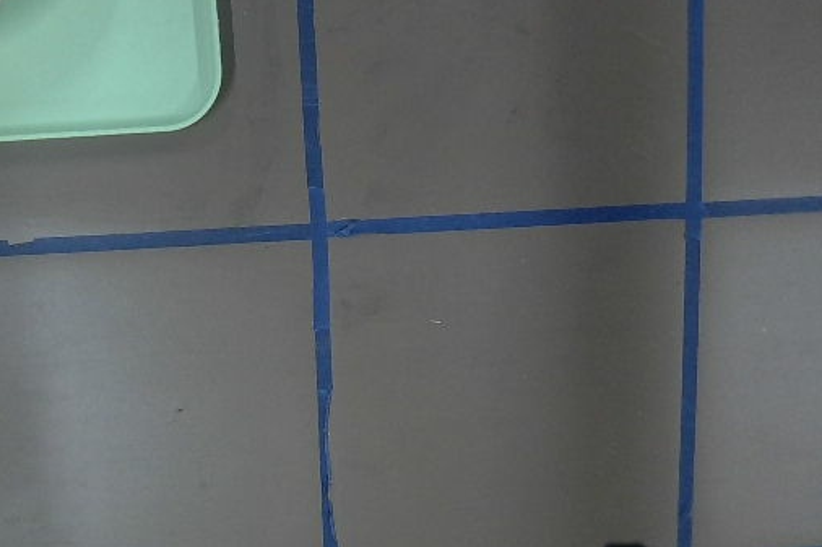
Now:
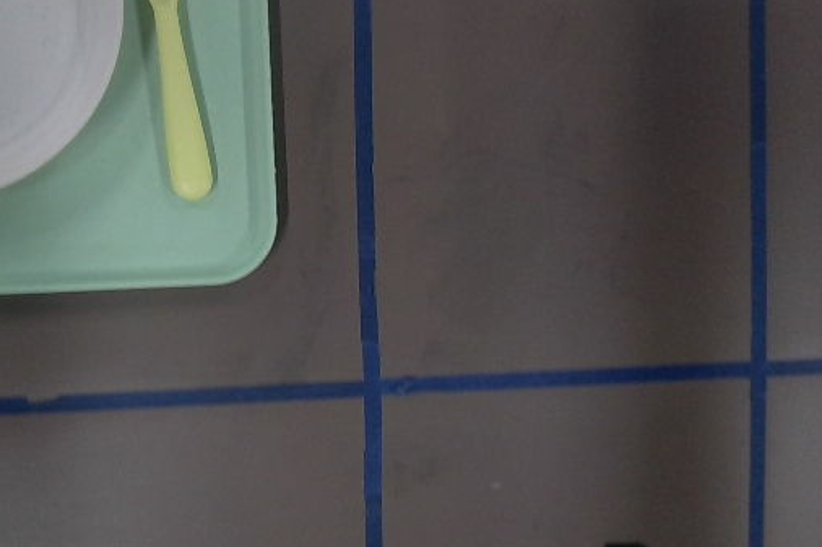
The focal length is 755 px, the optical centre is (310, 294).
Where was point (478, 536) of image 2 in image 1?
[421, 366]
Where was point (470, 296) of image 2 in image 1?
[410, 142]
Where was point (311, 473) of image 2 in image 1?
[264, 308]
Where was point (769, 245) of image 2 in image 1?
[706, 88]
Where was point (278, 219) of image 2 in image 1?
[223, 69]
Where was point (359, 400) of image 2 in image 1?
[307, 242]
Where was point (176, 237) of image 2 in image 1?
[131, 91]
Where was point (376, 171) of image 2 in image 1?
[317, 22]
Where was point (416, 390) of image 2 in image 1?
[360, 231]
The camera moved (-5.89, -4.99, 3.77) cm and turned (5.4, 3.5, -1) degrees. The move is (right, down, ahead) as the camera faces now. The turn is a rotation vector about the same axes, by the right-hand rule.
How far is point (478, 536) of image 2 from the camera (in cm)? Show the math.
Same point in image 1: (421, 366)
Lens distortion: small
With the camera's turn undone = (421, 366) rotated by (-5.4, -3.5, 1) degrees = (373, 439)
Shift in x = 373 - 478 = -105 px
Pixels from centre = 373 - 310 = 63 px
Depth = (focal length * move right - pixels from centre * move ahead) / shift = (755 * (-5.89) - 63 * 3.77) / (-105) = (-4446.95 - 237.51) / (-105) = -4684.46 / (-105) = 44.6 cm
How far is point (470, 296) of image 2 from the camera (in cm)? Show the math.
Same point in image 1: (410, 142)
Lens distortion: small
With the camera's turn undone = (410, 142) rotated by (-5.4, -3.5, 1) degrees = (364, 217)
Shift in x = 364 - 470 = -106 px
Pixels from centre = 364 - 310 = 54 px
Depth = (focal length * move right - pixels from centre * move ahead) / shift = (755 * (-5.89) - 54 * 3.77) / (-106) = (-4446.95 - 203.58) / (-106) = -4650.53 / (-106) = 43.9 cm
